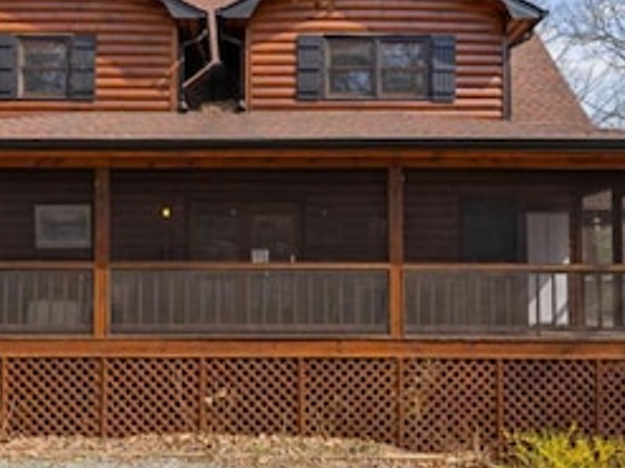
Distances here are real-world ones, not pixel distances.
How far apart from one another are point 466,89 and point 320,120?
102 inches

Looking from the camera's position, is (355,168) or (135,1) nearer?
(355,168)

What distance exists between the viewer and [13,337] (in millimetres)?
9919

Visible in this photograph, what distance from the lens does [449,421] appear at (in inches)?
400

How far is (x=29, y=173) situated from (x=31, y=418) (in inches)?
173

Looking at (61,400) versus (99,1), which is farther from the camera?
(99,1)

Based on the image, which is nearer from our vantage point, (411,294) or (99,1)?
(411,294)

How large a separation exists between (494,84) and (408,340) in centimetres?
501

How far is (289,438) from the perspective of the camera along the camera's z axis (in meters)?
9.95

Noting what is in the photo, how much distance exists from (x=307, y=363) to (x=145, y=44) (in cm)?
590

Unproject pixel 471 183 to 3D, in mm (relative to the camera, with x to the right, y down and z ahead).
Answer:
(2458, -781, 13361)

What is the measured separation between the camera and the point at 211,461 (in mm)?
9020

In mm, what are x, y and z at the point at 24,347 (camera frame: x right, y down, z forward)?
(-3536, 1394, 9911)

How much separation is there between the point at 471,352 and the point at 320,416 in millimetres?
1987

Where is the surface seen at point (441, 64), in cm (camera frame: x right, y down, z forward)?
(196, -262, 1324)

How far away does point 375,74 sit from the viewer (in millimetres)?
13244

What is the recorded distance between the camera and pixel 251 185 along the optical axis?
13.1 m

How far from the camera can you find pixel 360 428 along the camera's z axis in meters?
10.1

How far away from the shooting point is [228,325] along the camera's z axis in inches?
401

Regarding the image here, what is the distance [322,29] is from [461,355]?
579cm

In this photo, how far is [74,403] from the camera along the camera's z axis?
996 cm
